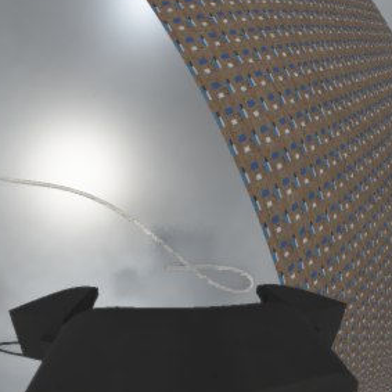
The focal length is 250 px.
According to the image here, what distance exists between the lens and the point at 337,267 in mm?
1550

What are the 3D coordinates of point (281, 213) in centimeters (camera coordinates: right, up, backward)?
(50.6, -10.3, -138.6)

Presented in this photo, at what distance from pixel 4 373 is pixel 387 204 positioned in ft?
8.534

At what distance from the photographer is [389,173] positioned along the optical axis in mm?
1834

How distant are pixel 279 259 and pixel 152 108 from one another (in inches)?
50.88

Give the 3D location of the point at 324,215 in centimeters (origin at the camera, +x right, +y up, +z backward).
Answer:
(87.2, -12.4, -150.5)

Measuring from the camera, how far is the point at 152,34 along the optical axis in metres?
0.322

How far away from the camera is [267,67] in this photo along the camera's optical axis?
140.9cm

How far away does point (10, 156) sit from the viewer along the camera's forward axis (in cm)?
25.6

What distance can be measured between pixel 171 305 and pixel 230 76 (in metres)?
1.330

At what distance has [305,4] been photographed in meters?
1.623

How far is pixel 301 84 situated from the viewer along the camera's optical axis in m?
1.493

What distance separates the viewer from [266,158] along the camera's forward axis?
136.4 centimetres

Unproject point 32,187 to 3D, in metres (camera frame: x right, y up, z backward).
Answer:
(-0.209, 0.012, -0.266)

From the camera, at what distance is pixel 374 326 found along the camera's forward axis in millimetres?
1791
